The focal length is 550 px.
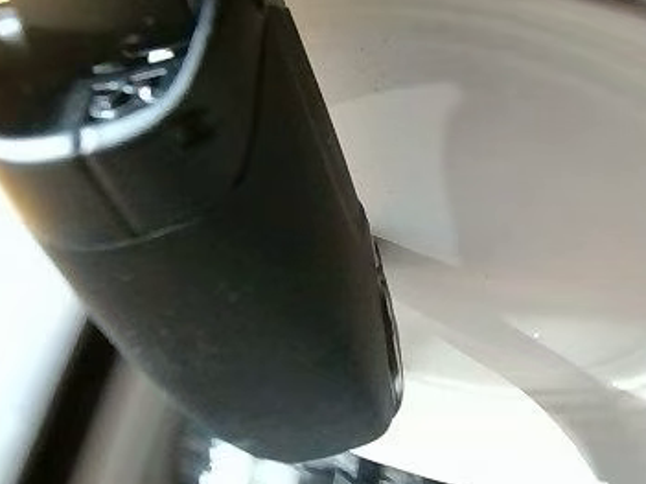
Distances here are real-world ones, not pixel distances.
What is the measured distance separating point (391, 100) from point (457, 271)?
6.2cm

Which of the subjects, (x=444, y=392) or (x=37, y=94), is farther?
(x=444, y=392)

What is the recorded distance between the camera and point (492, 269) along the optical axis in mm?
146

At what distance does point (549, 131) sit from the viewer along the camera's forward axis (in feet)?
0.322

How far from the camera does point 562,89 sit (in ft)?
0.281

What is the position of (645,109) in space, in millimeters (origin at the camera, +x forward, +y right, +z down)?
(82, 51, -21)

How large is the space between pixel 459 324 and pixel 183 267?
0.410ft

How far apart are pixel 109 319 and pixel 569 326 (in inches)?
4.99

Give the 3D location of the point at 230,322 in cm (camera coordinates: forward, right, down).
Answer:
(6.9, -1.1, 1.0)

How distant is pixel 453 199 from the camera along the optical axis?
12.7 cm

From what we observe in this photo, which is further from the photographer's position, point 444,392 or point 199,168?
point 444,392

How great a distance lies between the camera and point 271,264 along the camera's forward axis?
0.065m

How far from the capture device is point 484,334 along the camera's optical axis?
0.171 meters

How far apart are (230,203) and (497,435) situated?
16.2cm

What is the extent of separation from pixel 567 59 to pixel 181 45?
0.056 meters

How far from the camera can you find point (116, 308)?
73mm

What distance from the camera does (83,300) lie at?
0.076m

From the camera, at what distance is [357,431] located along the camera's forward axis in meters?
0.096

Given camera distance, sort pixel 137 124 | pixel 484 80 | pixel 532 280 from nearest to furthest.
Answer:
1. pixel 137 124
2. pixel 484 80
3. pixel 532 280

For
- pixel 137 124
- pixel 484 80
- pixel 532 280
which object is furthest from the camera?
pixel 532 280

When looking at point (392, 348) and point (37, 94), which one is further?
point (392, 348)

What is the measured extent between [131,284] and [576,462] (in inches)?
6.39

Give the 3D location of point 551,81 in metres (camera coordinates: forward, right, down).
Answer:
(0.084, 0.037, -0.026)
